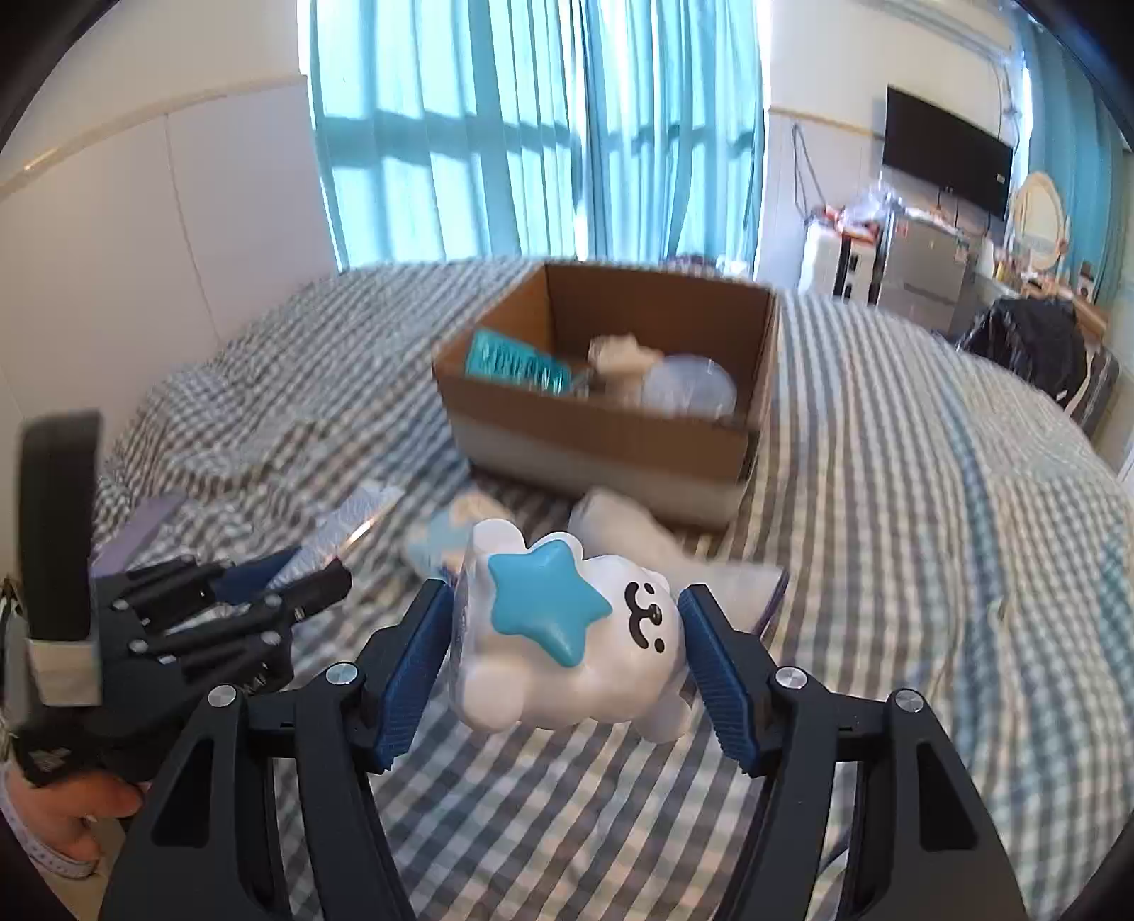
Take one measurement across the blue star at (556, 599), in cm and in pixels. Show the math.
True size ≈ 2.6 cm
Opposite edges: (487, 563), (597, 621)
Apparent size = √((597 - 487)² + (621 - 563)²) = 124 px
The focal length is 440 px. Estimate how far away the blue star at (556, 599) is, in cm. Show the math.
Distance = focal length · true size / apparent size = 440 · 2.6 / 124 = 9.2 cm
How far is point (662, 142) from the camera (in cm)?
169.6
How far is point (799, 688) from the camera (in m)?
0.066
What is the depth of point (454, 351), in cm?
30.1
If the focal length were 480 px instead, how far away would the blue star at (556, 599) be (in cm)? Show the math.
Distance = focal length · true size / apparent size = 480 · 2.6 / 124 = 10.1 cm
